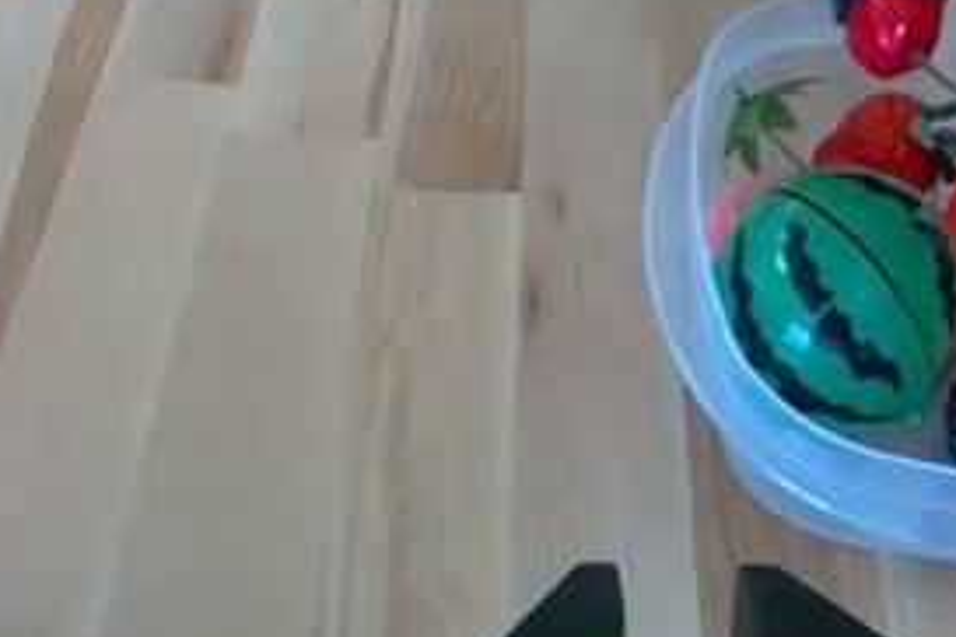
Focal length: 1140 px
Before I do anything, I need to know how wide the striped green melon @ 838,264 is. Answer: 0.054 metres.
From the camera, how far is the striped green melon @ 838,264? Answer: 0.235 metres.
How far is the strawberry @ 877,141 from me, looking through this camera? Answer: 0.298 metres.
